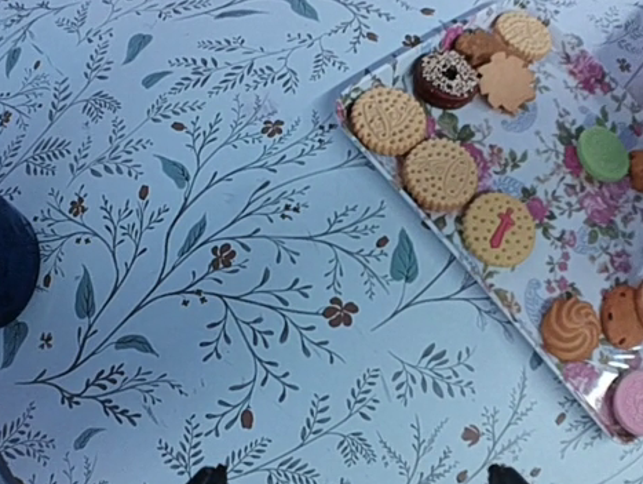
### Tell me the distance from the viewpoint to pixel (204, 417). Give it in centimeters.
About 24.4 cm.

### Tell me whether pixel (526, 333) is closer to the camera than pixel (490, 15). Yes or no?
Yes.

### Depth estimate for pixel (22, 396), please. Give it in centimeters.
About 24.1 cm.

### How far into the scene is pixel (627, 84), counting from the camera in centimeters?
About 32.3 cm.

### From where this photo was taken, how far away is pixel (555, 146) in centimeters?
About 29.9 cm.

